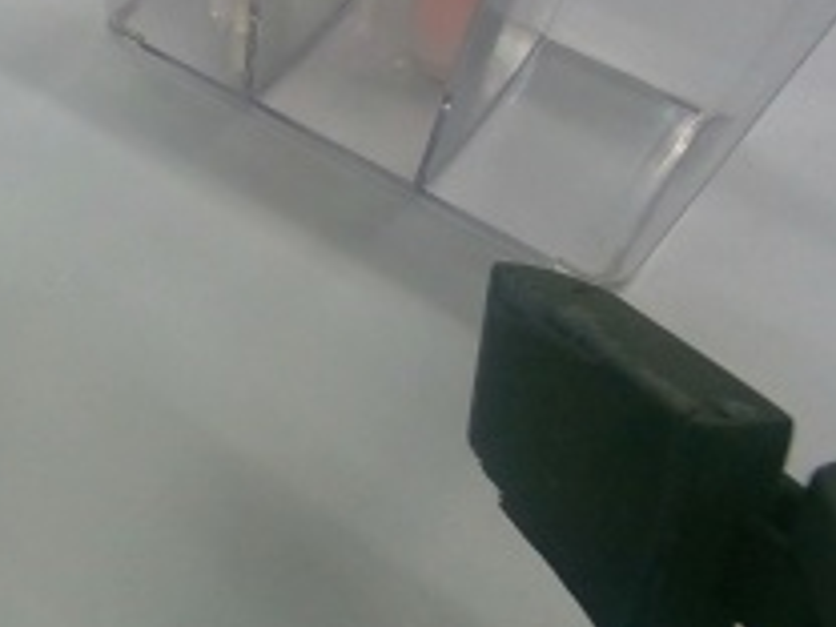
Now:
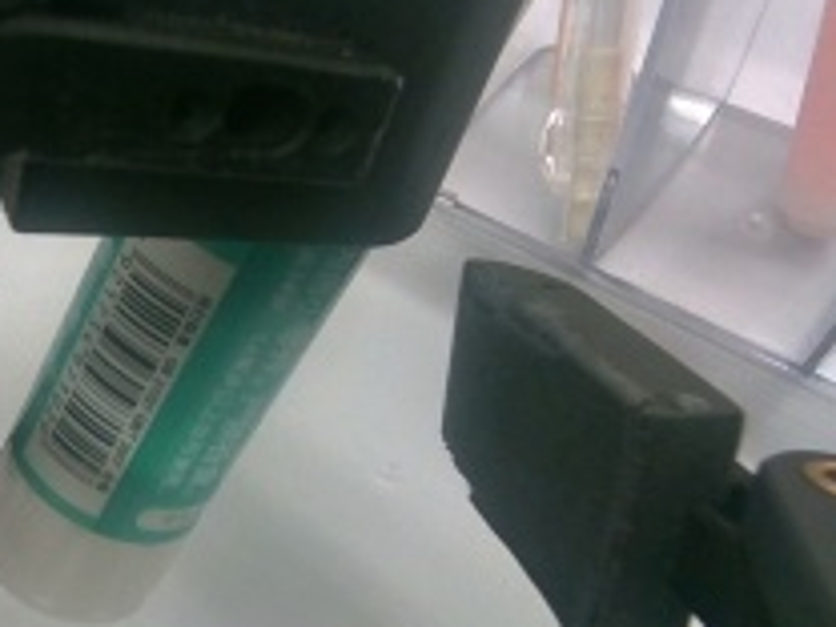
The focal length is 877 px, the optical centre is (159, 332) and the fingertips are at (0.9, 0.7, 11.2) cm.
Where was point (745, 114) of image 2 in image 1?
out of view
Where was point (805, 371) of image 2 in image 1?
[420, 191]
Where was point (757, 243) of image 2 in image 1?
[395, 84]
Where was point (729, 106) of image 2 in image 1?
out of view
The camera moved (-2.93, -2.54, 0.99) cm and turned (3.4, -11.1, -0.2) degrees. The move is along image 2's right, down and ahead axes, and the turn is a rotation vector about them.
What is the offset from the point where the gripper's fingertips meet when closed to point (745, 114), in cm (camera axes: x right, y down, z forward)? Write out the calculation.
In image 1: out of view, so can't triangulate
Depth ≈ 18.8 cm
Right of the camera = (x - centre x) * depth / focal length = (745 - 159) * 18.8 / 877 = 12.6 cm
Down from the camera = (y - centre y) * depth / focal length = (114 - 332) * 18.8 / 877 = -4.7 cm
From the fingertips = (right, down, depth) - fingertips = (12.6, -4.7, 18.8) - (0.9, 0.7, 11.2) = (11.7, -5.4, 7.6) cm
Between the fingers? no
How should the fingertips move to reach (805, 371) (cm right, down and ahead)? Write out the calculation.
In image 1: (420, 191)
Lens distortion: small
With the camera's turn undone = (420, 191) rotated by (-3.4, 11.1, 0.2) degrees = (616, 236)
Disparity in x = 616 - 805 = -189 px
Pixels from centre = 616 - 159 = 457 px
Depth = (focal length * move right - pixels from centre * move ahead) / disparity = (877 * (-2.93) - 457 * 0.99) / (-189) = (-2569.61 - 452.43) / (-189) = -3022.04 / (-189) = 16.0 cm
Right of the camera = (x - centre x) * depth / focal length = (805 - 159) * 16.0 / 877 = 11.8 cm
Down from the camera = (y - centre y) * depth / focal length = (371 - 332) * 16.0 / 877 = 0.7 cm
From the fingertips = (right, down, depth) - fingertips = (11.8, 0.7, 16.0) - (0.9, 0.7, 11.2) = (10.9, 0.0, 4.8) cm
Between the fingers? no
